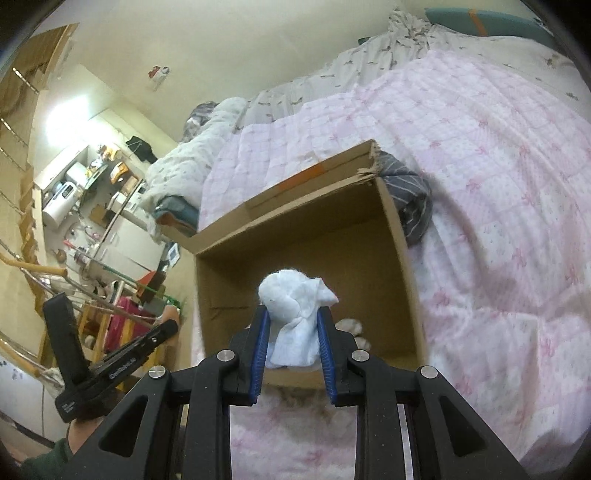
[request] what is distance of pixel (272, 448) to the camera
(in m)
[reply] ~0.236 m.
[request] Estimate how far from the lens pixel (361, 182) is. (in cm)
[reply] ~19.2 cm.
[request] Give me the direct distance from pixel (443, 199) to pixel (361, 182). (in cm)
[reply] ~18.0 cm.
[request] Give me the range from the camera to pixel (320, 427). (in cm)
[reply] ~23.0 cm.
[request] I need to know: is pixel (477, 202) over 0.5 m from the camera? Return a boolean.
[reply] False
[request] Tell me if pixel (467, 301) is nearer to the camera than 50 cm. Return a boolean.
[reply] True
